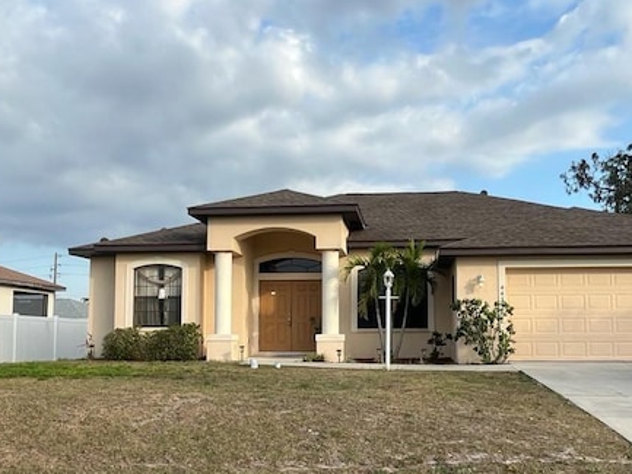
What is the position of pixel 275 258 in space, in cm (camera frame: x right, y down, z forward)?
(-108, 60, 1788)

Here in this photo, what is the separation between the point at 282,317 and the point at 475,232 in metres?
5.47

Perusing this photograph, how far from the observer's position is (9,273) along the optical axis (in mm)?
25868

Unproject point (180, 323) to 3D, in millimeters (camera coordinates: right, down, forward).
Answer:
(-3377, 2162, 16774)

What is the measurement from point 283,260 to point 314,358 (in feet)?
11.0

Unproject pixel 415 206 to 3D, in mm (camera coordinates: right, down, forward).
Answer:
(3010, -916, 20154)

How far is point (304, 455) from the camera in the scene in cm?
584

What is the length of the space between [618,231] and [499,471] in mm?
11655

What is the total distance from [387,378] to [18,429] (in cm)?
579

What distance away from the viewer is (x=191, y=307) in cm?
1678

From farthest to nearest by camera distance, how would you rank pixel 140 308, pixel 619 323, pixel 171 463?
pixel 140 308, pixel 619 323, pixel 171 463

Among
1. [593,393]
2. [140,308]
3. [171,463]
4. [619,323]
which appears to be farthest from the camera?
[140,308]

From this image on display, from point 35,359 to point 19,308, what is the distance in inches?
372

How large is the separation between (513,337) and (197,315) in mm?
7660

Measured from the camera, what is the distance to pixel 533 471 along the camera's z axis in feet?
17.3

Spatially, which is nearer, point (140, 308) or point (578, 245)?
point (578, 245)

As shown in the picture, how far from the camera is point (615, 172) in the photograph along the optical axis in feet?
92.5

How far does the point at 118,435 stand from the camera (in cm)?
654

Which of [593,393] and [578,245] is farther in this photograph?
[578,245]

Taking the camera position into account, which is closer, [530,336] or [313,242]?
[530,336]

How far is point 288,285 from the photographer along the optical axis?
1770cm

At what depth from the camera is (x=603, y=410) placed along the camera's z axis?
795 centimetres

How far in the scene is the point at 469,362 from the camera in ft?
47.5
